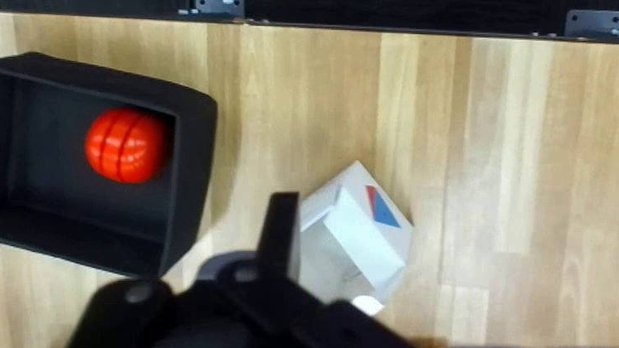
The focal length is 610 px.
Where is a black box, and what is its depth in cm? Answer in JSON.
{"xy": [44, 206], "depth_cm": 50.9}
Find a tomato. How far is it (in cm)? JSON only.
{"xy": [125, 146], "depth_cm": 43.4}
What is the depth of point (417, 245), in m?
0.479
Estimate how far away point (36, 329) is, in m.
0.559
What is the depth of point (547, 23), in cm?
110.7
